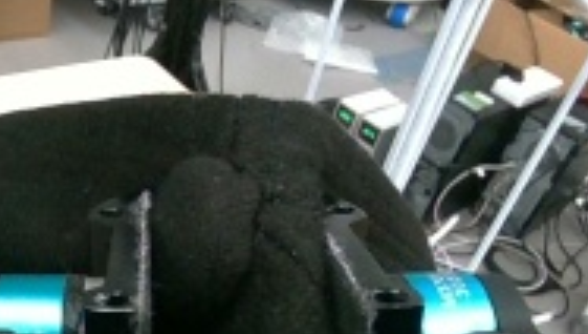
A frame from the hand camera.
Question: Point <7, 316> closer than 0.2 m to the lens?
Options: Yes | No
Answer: Yes

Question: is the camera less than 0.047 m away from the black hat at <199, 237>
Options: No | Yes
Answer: No

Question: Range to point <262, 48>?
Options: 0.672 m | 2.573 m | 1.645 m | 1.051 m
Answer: 2.573 m

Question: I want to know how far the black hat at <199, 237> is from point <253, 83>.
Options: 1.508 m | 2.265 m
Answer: 2.265 m

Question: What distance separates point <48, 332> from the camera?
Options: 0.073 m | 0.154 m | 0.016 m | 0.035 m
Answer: 0.073 m

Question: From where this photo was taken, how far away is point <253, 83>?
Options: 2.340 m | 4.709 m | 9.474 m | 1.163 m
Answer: 2.340 m

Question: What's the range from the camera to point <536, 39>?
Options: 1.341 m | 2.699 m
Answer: 2.699 m

